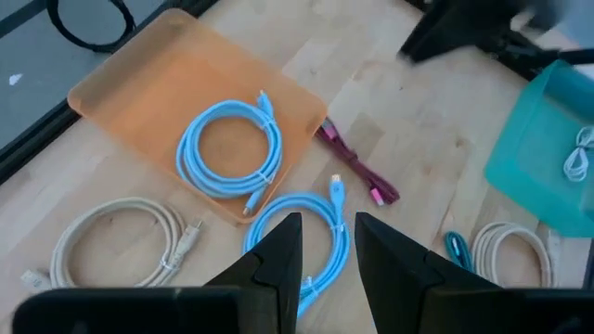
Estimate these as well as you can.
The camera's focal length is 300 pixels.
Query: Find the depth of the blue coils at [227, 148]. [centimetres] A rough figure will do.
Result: I'd estimate 42 centimetres.
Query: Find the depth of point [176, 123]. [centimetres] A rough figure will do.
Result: I'd estimate 41 centimetres.
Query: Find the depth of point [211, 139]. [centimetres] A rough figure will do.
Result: I'd estimate 42 centimetres.
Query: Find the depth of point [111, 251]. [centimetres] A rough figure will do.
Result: I'd estimate 35 centimetres.
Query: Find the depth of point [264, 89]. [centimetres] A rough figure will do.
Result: I'd estimate 46 centimetres.
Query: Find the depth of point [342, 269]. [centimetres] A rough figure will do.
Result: I'd estimate 39 centimetres.
